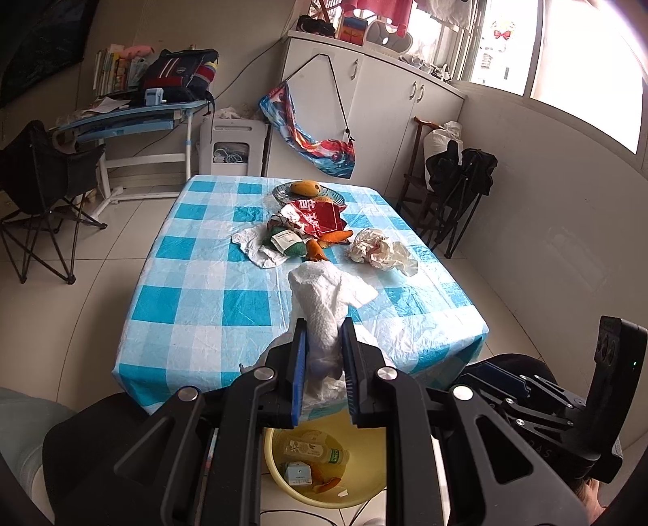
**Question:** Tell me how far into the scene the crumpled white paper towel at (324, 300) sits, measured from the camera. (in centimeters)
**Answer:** 12.0

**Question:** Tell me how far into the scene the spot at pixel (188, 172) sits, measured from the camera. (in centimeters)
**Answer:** 117.1

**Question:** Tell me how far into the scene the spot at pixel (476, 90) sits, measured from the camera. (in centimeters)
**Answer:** 112.7

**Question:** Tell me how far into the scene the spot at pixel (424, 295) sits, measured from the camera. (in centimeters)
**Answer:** 35.6

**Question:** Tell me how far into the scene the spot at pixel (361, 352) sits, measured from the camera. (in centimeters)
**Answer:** 9.1

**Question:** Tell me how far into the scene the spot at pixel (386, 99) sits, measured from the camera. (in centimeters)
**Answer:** 118.0

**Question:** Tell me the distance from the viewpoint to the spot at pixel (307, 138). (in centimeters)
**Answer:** 120.2

